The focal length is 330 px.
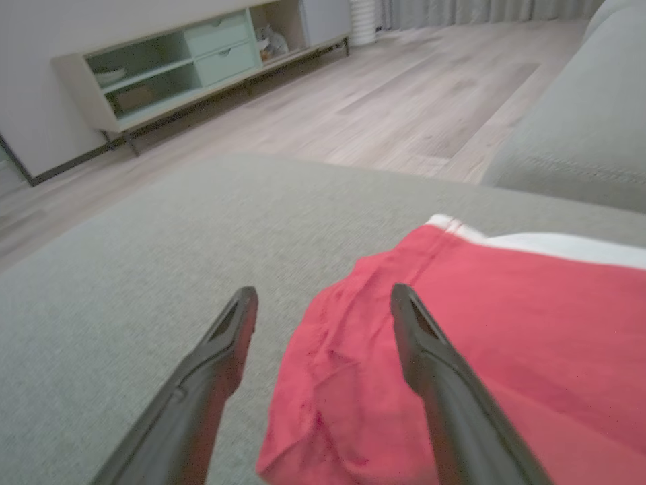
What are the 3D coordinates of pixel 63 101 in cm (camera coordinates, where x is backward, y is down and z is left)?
(-170.0, -72.3, 132.8)

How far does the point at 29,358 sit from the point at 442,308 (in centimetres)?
28.7

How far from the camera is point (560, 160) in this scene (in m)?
0.395

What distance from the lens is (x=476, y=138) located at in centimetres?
122.2

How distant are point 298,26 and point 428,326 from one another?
2733 millimetres

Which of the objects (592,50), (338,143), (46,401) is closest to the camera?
(46,401)

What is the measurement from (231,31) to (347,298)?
2.236 meters

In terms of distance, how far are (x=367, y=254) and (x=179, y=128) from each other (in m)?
2.120

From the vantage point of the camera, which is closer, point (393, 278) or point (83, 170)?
point (393, 278)

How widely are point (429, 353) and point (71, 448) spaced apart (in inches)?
8.06

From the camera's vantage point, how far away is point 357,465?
92mm

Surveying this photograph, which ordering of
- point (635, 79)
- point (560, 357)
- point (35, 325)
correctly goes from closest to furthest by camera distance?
point (560, 357) < point (35, 325) < point (635, 79)

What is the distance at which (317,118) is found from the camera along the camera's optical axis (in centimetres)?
169.9

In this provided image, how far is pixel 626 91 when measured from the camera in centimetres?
45.0

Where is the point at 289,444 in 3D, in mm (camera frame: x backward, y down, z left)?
(-101, 65, 11)

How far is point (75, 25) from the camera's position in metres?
1.641

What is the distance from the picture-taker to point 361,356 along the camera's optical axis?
0.120 meters

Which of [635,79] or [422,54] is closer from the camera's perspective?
[635,79]

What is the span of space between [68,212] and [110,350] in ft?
4.890

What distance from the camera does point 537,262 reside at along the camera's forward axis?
14.6 centimetres

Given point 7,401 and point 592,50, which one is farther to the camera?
point 592,50

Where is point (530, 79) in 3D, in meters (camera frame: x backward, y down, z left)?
(-1.615, -0.768, -0.982)

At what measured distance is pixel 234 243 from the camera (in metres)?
0.286
